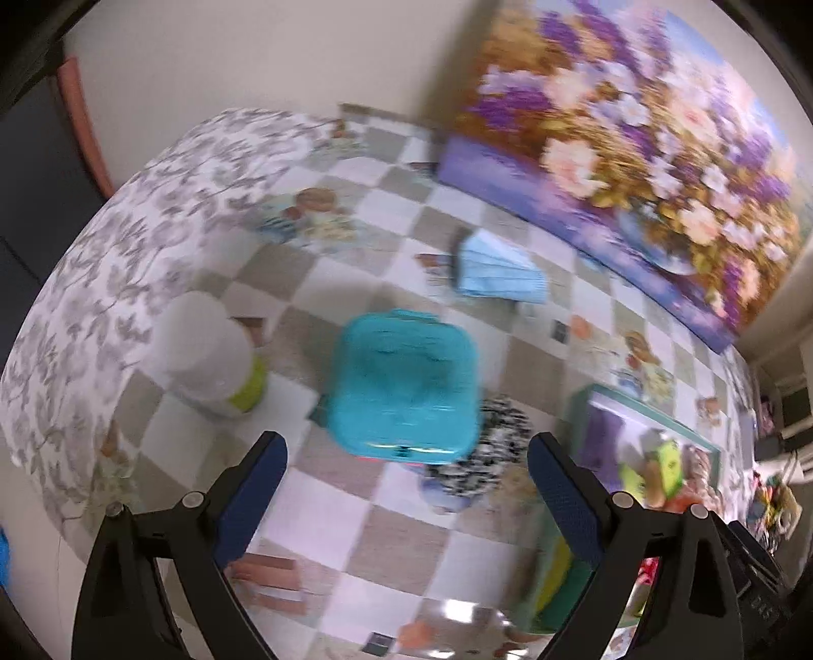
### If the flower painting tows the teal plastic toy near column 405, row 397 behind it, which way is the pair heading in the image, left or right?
right

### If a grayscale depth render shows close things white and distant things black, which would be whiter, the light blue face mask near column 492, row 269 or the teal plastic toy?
the teal plastic toy

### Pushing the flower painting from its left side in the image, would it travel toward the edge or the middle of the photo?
the edge

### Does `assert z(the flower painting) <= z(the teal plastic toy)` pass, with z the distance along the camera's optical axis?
no

